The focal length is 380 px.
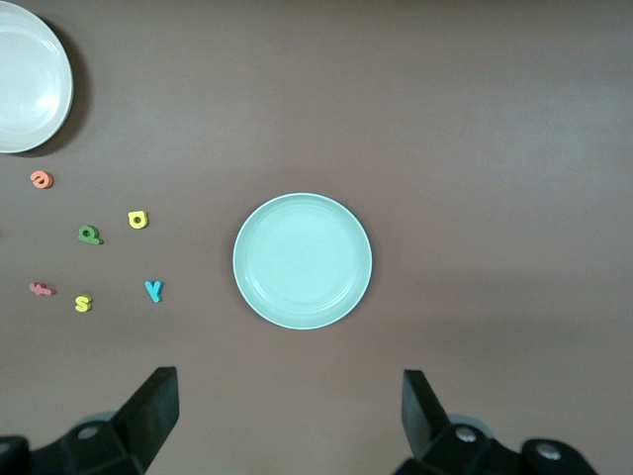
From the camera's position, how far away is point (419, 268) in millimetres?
572

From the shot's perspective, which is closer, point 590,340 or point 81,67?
point 81,67

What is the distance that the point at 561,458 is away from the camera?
9.2cm

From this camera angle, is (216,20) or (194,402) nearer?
(216,20)

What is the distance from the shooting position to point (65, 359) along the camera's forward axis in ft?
1.974

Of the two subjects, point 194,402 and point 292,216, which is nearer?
point 292,216

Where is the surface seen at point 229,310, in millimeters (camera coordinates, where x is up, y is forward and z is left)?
(-109, 586, 136)

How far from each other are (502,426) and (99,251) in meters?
0.685

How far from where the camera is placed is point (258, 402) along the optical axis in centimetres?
60.6

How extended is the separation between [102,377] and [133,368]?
5.3 centimetres

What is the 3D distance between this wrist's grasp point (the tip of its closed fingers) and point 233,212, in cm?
43.0

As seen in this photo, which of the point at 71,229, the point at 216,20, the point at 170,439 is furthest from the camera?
the point at 170,439

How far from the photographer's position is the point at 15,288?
586mm

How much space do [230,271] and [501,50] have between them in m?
0.501

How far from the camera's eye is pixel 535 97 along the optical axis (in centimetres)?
53.7

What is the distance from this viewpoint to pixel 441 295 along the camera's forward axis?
0.577m

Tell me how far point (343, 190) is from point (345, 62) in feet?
0.585

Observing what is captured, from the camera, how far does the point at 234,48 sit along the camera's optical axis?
0.535 meters

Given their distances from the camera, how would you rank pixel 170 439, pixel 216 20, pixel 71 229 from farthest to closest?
pixel 170 439, pixel 71 229, pixel 216 20

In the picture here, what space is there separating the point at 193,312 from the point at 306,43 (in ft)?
1.405

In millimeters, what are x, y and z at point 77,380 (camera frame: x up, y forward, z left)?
(-226, 606, 386)

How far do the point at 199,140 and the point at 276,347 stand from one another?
1.090 ft

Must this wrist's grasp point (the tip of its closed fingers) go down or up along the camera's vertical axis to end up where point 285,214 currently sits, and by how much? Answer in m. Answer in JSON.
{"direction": "up", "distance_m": 0.096}

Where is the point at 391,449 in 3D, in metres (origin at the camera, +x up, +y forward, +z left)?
(-0.339, 0.612, -0.116)

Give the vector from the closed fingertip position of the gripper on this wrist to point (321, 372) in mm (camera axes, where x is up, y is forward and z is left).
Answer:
(-149, 433, -15)

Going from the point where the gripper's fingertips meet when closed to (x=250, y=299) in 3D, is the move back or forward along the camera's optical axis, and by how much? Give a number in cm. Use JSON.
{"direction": "forward", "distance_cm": 39.8}

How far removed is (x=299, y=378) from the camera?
23.58 inches
